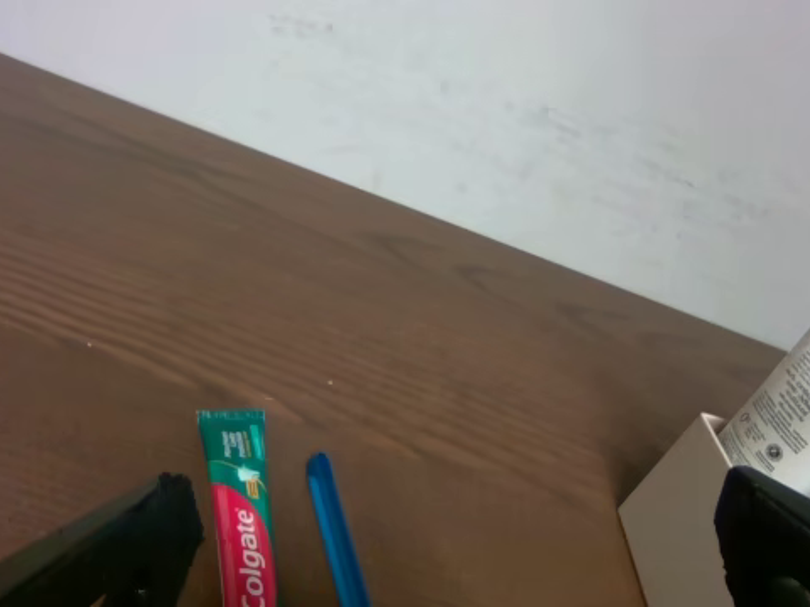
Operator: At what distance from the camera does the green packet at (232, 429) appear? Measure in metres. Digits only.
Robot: 0.273
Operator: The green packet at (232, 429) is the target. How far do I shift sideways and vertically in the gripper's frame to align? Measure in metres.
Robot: left: 0.108, then down: 0.104
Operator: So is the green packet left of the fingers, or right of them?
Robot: left
